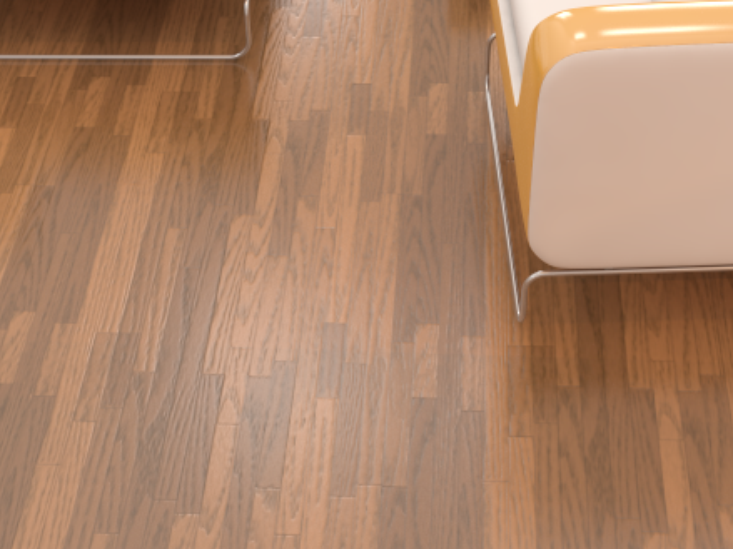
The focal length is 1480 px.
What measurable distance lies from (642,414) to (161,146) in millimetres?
1264

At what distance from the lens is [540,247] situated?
2.70 meters

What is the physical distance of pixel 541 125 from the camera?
2511mm

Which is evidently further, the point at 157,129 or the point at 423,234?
the point at 157,129

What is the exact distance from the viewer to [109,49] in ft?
11.8

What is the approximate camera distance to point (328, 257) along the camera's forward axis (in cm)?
303

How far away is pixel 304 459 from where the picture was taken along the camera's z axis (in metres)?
2.63

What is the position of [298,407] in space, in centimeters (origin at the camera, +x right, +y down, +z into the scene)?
(-13, 25, 273)

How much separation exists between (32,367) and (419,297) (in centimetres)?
77

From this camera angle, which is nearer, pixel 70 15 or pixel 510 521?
pixel 510 521

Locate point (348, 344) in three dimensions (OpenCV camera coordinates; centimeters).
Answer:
(-4, 14, 284)

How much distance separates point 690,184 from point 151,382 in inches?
41.4

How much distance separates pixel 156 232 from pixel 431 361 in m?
0.68

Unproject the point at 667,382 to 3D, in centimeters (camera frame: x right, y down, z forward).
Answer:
(56, 20, 276)

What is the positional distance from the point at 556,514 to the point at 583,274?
47 centimetres

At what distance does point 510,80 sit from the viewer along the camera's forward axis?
289 cm

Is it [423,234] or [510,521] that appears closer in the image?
[510,521]

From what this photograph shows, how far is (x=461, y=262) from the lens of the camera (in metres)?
3.01

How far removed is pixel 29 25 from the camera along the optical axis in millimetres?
3683

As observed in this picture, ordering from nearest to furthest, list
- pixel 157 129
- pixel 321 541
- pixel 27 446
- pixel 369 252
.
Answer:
pixel 321 541 → pixel 27 446 → pixel 369 252 → pixel 157 129

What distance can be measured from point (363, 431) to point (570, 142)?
25.1 inches

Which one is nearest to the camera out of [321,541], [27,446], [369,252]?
[321,541]

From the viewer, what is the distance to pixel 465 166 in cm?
324
